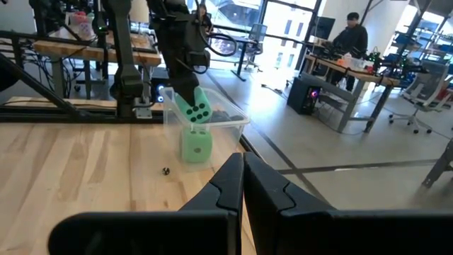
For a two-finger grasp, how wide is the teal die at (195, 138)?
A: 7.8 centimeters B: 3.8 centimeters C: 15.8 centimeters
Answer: A
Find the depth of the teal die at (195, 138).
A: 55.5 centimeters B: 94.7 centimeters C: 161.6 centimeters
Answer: A
